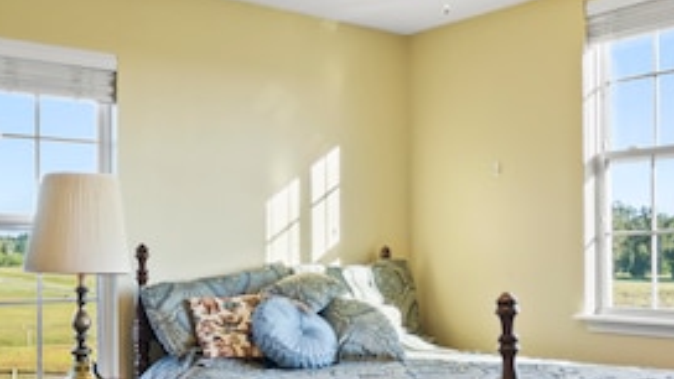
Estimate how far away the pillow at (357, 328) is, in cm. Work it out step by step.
Endpoints: (320, 312), (403, 358)
Physical size ≈ 44.0 cm
Apparent size = √((403 − 320)² + (358 − 312)²) = 95 px
Focal length ≈ 880 px
Distance = focal length × physical size / apparent size = 880 × 44.0 / 95 = 407.6 cm
